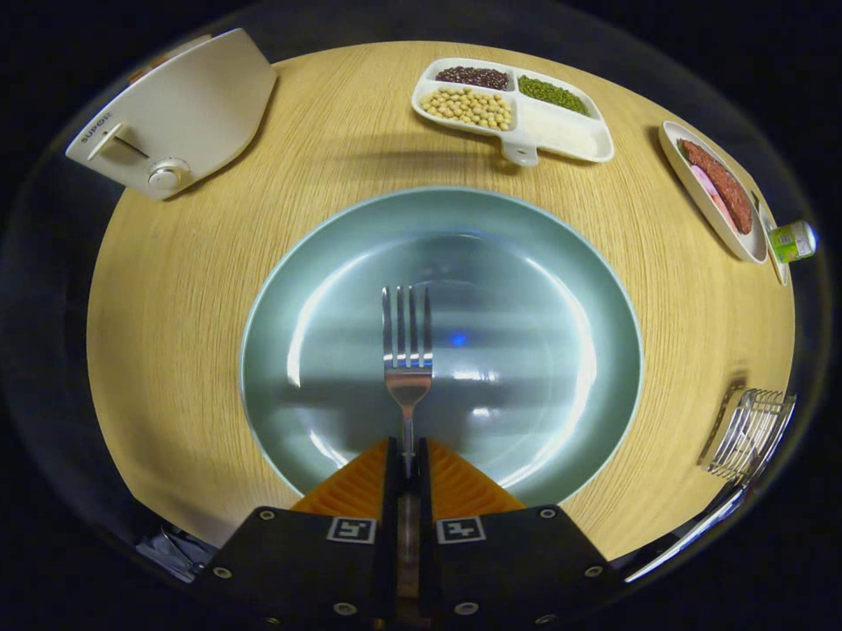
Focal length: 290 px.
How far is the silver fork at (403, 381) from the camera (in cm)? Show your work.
Real span ≈ 2.4 cm
Edges: (385, 382), (430, 381)
Apparent span = √((430 - 385)² + (382 - 381)²) = 45 px
Depth = focal length · real span / apparent span = 290 · 2.4 / 45 = 15.5 cm
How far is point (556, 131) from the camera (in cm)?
14.9
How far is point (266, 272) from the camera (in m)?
0.167
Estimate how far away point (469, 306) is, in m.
0.150
